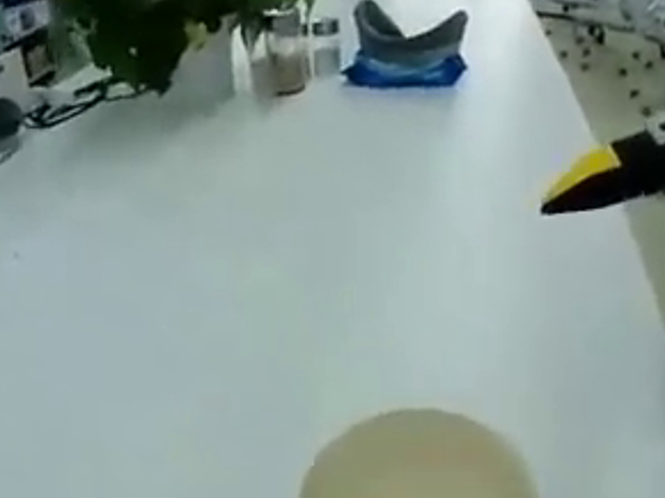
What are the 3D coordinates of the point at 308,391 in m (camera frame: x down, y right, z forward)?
(0.083, -0.017, 0.280)

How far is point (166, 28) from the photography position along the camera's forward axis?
59.2 centimetres

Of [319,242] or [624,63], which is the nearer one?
[319,242]

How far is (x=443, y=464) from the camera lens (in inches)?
5.34

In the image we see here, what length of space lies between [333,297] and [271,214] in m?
0.127

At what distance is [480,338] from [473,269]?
0.068 metres

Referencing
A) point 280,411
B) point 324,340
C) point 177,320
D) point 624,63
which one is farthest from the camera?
point 624,63

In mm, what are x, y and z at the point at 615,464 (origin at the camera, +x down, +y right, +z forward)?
(117, 145, 207)

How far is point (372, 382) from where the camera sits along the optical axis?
0.919 feet

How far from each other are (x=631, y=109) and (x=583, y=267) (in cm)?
290.2

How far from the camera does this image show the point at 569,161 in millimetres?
471

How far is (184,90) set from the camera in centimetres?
68.5

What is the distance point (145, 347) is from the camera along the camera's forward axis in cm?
32.5

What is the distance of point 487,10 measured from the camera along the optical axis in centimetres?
121.3

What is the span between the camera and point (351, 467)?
13.9cm

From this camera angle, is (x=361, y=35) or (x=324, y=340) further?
(x=361, y=35)

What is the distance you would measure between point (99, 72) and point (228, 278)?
93.1 centimetres

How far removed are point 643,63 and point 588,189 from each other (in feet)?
14.291

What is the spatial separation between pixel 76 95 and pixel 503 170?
2.873ft

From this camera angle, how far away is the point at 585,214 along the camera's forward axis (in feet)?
1.281

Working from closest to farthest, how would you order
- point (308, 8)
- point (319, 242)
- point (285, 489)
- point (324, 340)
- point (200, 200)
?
point (285, 489)
point (324, 340)
point (319, 242)
point (200, 200)
point (308, 8)

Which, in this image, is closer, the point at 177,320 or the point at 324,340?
the point at 324,340

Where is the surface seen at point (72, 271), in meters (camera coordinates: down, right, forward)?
(0.016, -0.250, 0.411)
